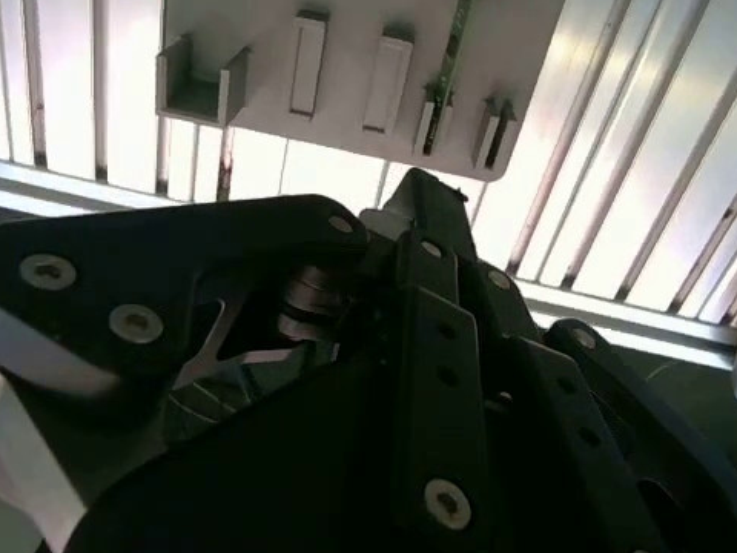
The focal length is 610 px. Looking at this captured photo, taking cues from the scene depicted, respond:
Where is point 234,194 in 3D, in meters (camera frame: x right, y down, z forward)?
(-0.087, -0.054, 0.395)

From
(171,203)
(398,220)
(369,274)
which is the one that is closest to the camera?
(369,274)

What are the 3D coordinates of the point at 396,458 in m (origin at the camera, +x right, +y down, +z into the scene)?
(0.003, 0.020, 0.070)

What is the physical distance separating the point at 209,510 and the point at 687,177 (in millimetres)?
377

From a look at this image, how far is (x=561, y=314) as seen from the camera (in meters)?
0.429

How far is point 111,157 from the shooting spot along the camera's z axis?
0.388 metres

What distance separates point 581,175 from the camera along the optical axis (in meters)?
0.369

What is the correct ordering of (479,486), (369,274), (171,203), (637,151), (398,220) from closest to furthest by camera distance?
(479,486)
(369,274)
(398,220)
(637,151)
(171,203)

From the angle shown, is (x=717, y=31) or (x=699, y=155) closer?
(x=717, y=31)

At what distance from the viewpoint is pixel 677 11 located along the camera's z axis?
0.308 meters

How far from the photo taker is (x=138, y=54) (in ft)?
1.141

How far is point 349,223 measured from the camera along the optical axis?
4.68 inches

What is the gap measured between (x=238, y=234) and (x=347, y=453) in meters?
0.042

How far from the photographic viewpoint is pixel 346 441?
77 millimetres

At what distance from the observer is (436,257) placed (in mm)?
124

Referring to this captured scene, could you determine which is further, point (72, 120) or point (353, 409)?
point (72, 120)

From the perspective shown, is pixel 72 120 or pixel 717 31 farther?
pixel 72 120

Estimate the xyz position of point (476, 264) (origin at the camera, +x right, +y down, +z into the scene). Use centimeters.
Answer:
(2.4, -0.3, 13.2)

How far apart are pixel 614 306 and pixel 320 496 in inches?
15.48

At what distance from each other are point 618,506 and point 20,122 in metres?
0.413

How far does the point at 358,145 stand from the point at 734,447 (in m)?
1.628

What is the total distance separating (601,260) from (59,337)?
1.257ft

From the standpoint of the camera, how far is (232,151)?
383mm
